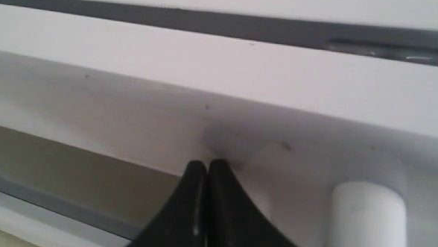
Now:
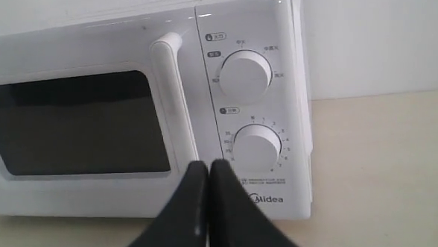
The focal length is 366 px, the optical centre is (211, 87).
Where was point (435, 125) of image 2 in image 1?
out of view
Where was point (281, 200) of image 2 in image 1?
out of view
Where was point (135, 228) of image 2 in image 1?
out of view
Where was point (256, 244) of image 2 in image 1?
on the gripper
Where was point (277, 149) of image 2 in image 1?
out of view
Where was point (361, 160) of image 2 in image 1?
out of view
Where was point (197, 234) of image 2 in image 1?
on the gripper
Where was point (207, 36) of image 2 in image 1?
out of view
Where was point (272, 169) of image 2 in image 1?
out of view
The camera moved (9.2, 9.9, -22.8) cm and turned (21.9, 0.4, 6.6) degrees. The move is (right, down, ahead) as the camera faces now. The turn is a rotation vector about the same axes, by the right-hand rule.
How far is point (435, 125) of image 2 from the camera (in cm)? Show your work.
Match in image 1: out of view, so can't triangulate
Depth by eye ≈ 52.8 cm
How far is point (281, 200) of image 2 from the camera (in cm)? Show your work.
Match in image 1: out of view, so can't triangulate
Depth by eye ≈ 37.7 cm
